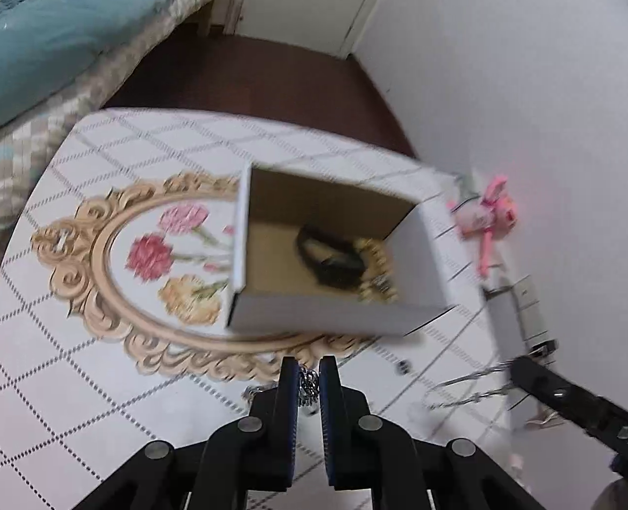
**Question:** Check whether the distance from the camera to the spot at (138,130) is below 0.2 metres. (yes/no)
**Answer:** No

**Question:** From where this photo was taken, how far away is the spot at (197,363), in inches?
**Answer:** 7.9 inches

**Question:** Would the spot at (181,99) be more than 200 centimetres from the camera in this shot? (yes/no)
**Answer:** No

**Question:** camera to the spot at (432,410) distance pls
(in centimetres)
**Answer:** 24.7 centimetres

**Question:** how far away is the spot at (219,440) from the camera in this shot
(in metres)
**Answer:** 0.062 metres

